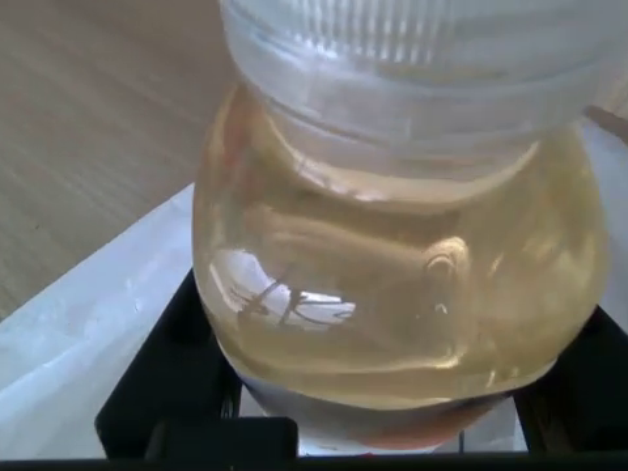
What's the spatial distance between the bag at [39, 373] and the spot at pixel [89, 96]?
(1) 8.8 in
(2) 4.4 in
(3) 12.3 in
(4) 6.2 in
1
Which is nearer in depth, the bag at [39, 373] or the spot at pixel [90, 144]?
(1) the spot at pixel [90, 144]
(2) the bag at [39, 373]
2
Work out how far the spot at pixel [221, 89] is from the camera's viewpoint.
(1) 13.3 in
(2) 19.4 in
1
